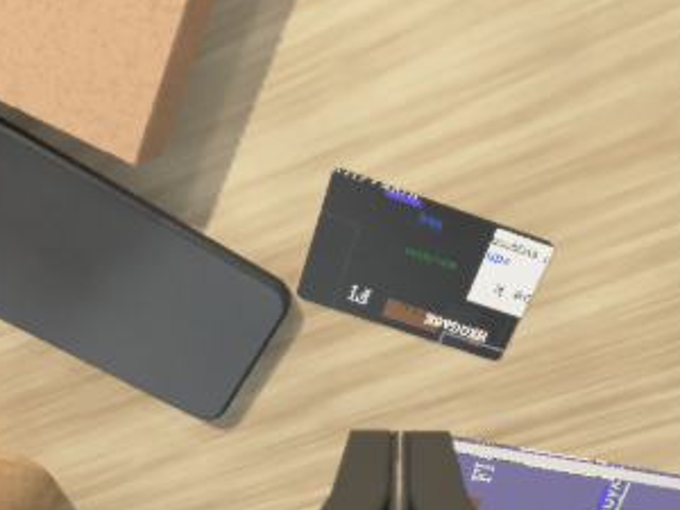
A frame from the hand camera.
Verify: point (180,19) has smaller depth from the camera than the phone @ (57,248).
yep

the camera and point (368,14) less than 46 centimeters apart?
yep

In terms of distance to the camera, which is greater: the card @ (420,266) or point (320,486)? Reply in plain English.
The farther one is point (320,486).

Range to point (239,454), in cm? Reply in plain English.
I'd estimate 26.4 centimeters.

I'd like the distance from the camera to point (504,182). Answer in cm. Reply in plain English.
Point (504,182) sits about 20.6 centimeters away.

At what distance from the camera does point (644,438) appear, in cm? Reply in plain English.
Estimated at 23.4 centimeters.

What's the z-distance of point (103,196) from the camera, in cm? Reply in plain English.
21.9 centimeters or so.

